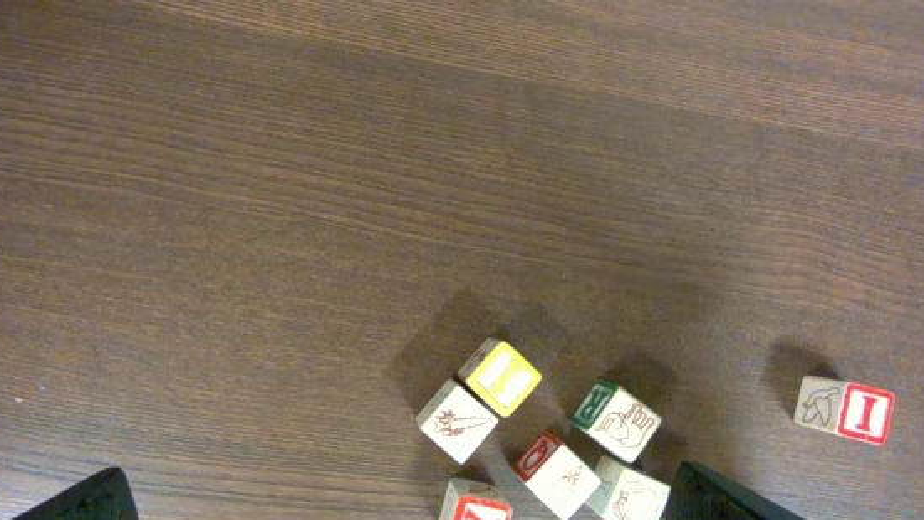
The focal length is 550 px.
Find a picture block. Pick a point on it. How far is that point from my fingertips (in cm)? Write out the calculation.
Where the fingertips would meet: at (400, 496), depth: about 9.5 cm
Picture block: at (498, 376), depth: about 28.6 cm
Ahead = object depth - fingertip depth = 28.6 - 9.5 = 19.1 cm
Right of the fingertips: about 4.9 cm
Down from the fingertips: about 0.4 cm
Distance = sqrt(ahead^2 + right^2 + down^2) = sqrt(19.1^2 + 4.9^2 + 0.4^2) = 19.7 cm
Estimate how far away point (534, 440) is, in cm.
31.7
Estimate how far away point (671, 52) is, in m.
0.33
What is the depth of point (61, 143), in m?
0.30
